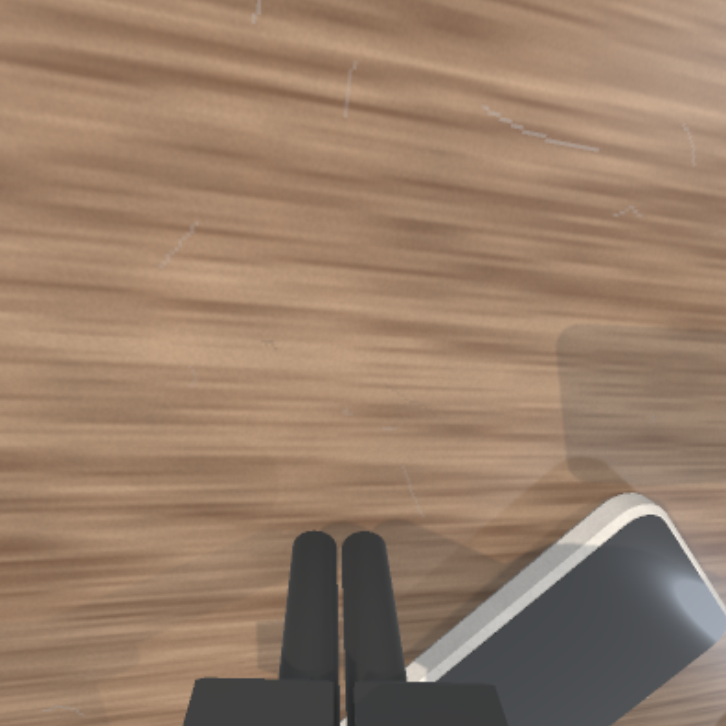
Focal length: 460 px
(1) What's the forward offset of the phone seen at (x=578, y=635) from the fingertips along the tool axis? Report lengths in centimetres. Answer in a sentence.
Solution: The fingertips would draw level with the phone seen at (x=578, y=635) after a forward move of 1.4 centimetres.
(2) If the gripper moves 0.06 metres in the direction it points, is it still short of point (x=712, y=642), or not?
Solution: Nope
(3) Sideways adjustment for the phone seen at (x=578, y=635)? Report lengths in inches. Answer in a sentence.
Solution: Lining my fingers up with the phone seen at (x=578, y=635) takes a sideways move of 2.6 inches to the right.
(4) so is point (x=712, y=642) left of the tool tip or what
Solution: Nope
